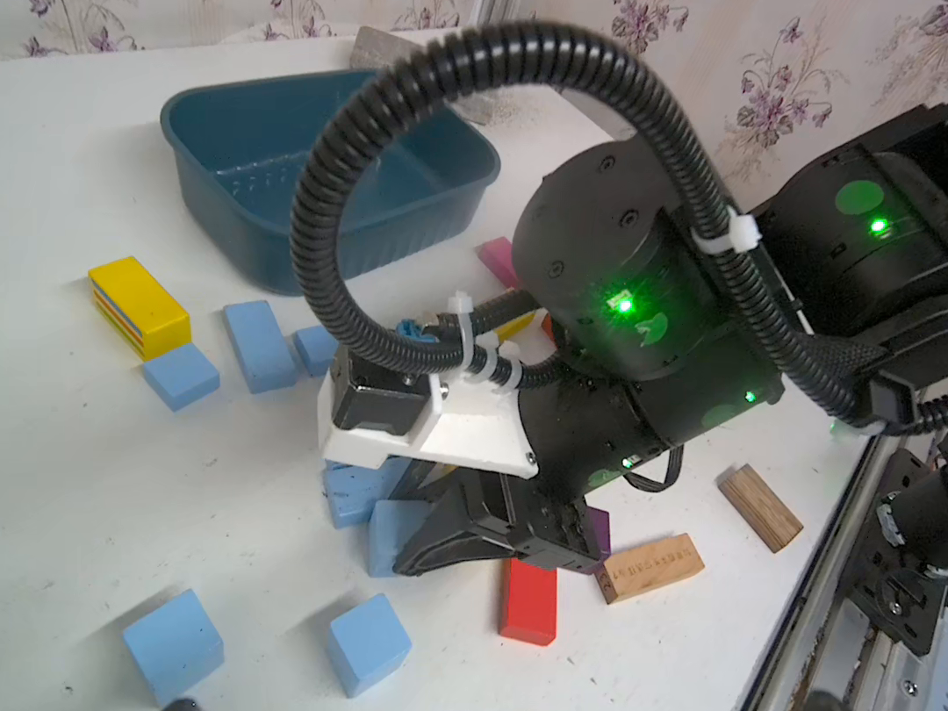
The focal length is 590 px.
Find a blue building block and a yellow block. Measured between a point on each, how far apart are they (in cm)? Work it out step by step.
Blue building block: at (172, 641), depth ~ 25.6 cm
Yellow block: at (131, 297), depth ~ 35.1 cm
Difference in the image plane ~ 17.2 cm
Depth difference = 35.1 - 25.6 = 9.5 cm
Total distance = sqrt(difference in the image plane**2 + depth difference**2) = sqrt(17.2**2 + 9.5**2) = 19.6 cm
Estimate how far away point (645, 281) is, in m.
0.17
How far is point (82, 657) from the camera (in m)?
0.27
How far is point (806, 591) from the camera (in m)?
0.44
